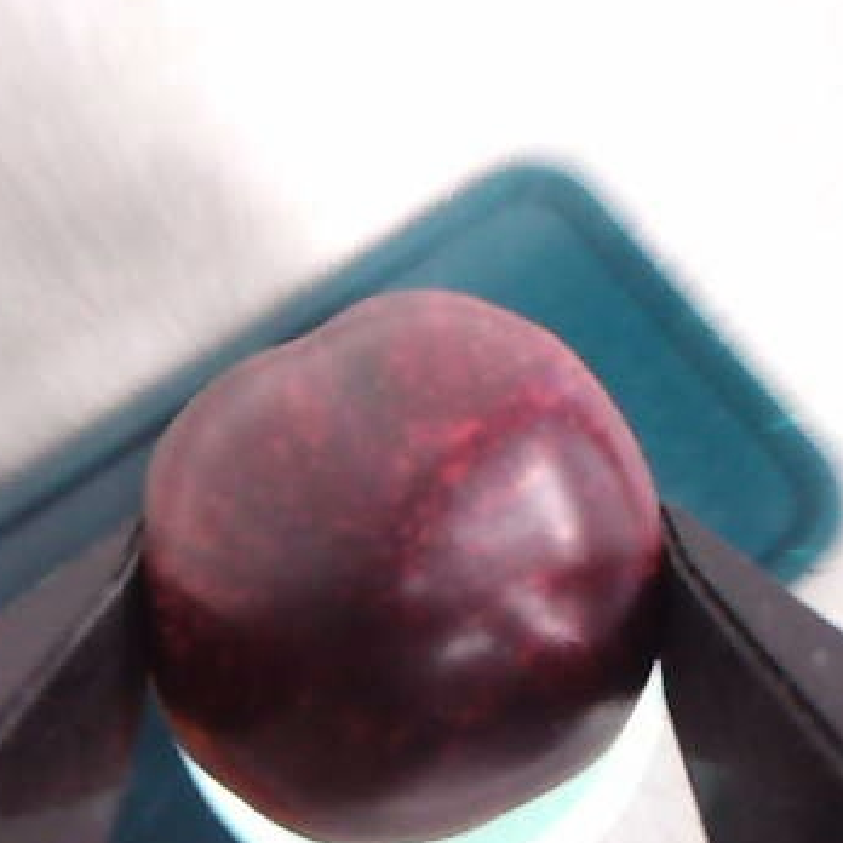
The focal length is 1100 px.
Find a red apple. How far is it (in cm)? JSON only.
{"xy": [403, 546], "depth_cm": 9.4}
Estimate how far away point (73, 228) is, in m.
0.352
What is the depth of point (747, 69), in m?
0.409
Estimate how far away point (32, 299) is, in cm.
34.2
